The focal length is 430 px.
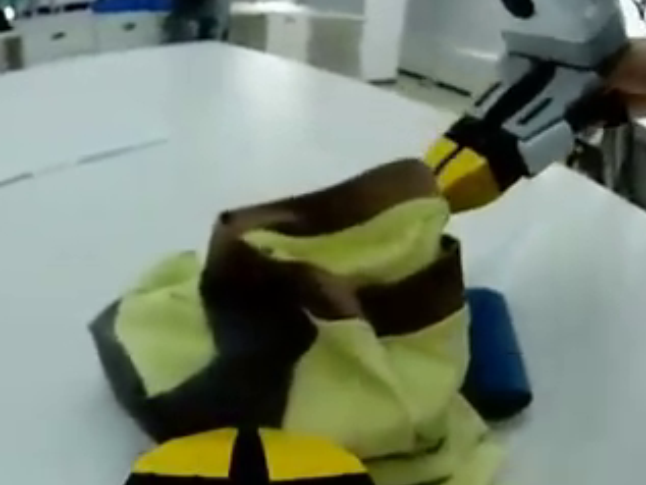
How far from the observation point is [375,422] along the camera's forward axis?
0.115m

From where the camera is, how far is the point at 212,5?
6.772 ft

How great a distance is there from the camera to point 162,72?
0.702m

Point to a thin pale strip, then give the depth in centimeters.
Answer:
[33, 174], 33.6 centimeters

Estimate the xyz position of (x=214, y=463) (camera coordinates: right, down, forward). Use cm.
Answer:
(-2.4, 5.2, 8.9)

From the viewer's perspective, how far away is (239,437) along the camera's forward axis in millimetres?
105

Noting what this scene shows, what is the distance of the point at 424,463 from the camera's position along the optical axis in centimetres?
13.8

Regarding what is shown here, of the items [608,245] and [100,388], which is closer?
[100,388]

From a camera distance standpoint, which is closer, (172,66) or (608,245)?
(608,245)

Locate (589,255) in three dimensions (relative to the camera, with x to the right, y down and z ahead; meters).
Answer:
(0.257, 0.012, 0.355)

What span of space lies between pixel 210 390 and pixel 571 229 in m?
0.409

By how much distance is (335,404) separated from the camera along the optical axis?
0.114 metres

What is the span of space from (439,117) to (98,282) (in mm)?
557

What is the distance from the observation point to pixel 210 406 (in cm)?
11.2

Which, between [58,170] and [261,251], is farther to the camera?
[58,170]

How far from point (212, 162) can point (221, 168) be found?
1.7 centimetres

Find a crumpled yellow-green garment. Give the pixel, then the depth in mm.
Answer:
(361,349), 116 mm

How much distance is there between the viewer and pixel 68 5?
3982 mm

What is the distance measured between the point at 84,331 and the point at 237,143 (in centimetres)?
29.0
